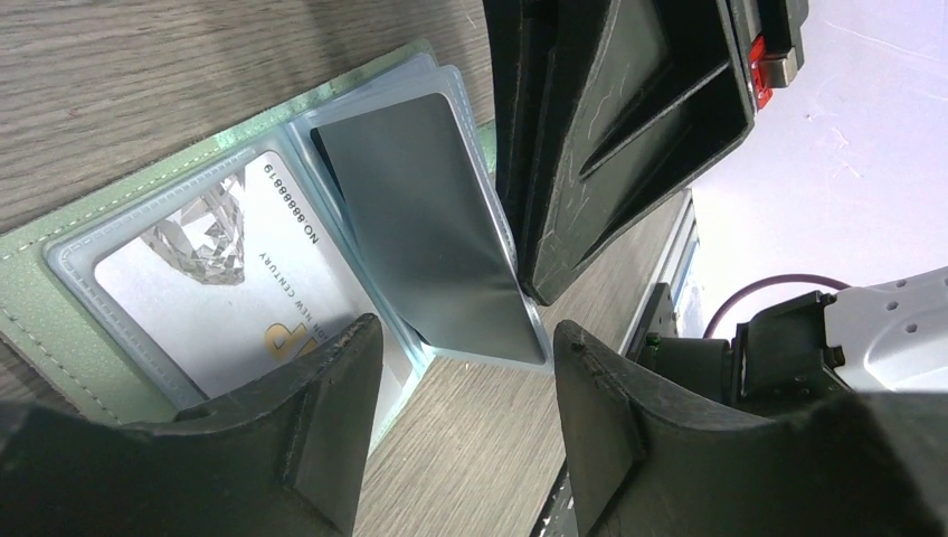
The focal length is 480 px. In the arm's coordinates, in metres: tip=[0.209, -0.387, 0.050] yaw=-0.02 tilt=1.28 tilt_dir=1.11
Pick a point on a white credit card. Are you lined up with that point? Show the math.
White credit card: at (231, 280)
Where the gripper would land if lowered vertically: (466, 329)
Error right in the picture ≈ -0.061 m
Error up in the picture ≈ 0.010 m
Picture right, in the arm's axes = (cos(yaw), sin(yaw)) = (cos(-0.02), sin(-0.02)) = (1.000, -0.020)
Picture up, in the arm's axes = (-sin(yaw), cos(yaw)) = (0.020, 1.000)
Move = error right × picture right + error up × picture up = -0.061 × (1.000, -0.020) + 0.010 × (0.020, 1.000) = (-0.061, 0.011) m
Target = tip + move = (0.209, -0.387) + (-0.061, 0.011) = (0.148, -0.376) m
Distance to move = √((-0.061)² + 0.011²) = 0.062 m
Lined up (within 0.02 m)? 0.062 ≥ 0.02, so no
